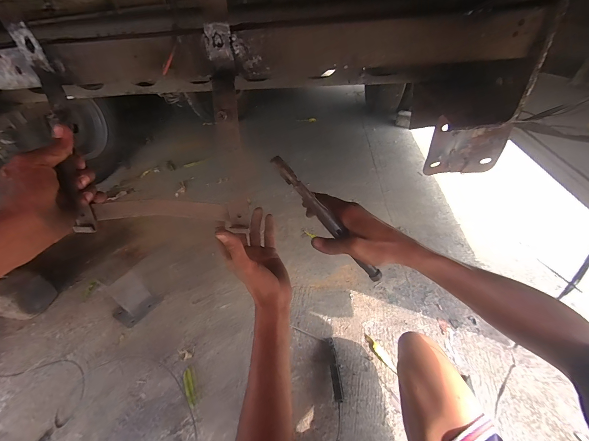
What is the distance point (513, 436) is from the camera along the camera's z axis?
2.225ft

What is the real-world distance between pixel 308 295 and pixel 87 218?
0.853 meters

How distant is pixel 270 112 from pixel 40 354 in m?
2.401

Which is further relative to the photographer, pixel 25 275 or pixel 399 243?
pixel 25 275

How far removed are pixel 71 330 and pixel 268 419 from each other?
3.708ft

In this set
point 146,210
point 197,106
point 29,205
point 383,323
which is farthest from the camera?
point 197,106

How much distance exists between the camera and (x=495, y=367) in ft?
2.649

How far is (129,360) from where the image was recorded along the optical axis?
0.952 metres

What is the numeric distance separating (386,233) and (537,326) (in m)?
0.199

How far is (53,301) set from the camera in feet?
3.770

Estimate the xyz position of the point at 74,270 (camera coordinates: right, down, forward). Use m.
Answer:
(-1.084, 0.244, 1.288)

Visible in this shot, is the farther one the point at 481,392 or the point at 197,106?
the point at 197,106

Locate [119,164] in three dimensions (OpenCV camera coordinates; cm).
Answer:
(-151.4, -48.4, 226.7)

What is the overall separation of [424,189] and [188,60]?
152.1cm

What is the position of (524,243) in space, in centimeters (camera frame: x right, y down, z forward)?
(99.0, 9.8, 112.6)

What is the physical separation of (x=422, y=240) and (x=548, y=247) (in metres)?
0.445

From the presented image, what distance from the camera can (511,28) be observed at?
0.240 metres

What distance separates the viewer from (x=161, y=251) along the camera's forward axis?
130.1 cm

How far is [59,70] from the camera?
299 millimetres

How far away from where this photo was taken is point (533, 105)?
1144mm

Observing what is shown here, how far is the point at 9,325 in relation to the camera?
1.077 metres

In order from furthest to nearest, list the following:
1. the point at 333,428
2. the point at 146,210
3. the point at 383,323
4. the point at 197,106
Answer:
1. the point at 197,106
2. the point at 383,323
3. the point at 333,428
4. the point at 146,210
